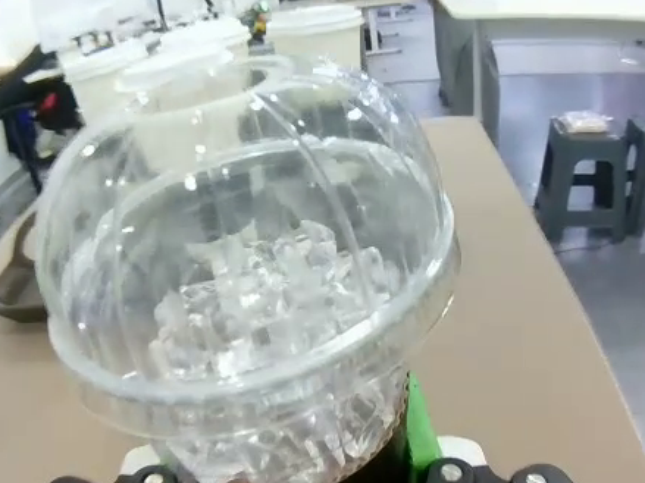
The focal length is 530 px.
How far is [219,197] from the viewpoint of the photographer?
0.09 m

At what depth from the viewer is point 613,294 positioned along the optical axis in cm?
153.3

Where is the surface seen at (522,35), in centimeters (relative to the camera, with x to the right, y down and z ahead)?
(60.4, -63.4, 146.9)

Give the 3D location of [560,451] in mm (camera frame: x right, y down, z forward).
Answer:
(124, 111, 246)

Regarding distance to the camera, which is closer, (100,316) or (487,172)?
(100,316)

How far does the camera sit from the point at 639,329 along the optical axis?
1.38 m

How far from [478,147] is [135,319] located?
21.37 inches

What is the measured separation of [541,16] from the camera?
139.4 centimetres

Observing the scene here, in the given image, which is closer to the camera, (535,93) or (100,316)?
(100,316)

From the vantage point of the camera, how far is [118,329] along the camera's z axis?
0.08 m

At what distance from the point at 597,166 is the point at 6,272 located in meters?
1.92

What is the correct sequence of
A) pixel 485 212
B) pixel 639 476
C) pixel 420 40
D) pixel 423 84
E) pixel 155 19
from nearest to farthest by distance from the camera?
1. pixel 639 476
2. pixel 485 212
3. pixel 155 19
4. pixel 423 84
5. pixel 420 40

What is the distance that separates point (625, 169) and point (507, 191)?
5.044 ft

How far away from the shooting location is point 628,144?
5.610ft

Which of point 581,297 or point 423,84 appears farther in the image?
point 423,84

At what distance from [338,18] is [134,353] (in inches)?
16.42

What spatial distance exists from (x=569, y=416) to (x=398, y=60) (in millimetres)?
4227

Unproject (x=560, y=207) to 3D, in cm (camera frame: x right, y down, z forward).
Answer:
(86.1, -12.4, 179.8)

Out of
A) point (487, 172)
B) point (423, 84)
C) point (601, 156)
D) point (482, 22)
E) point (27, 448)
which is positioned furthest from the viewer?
point (423, 84)

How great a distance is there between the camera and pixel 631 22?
4.418 ft

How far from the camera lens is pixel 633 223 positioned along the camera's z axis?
5.693 ft

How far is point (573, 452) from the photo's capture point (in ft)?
0.80

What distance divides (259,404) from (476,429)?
0.23 meters
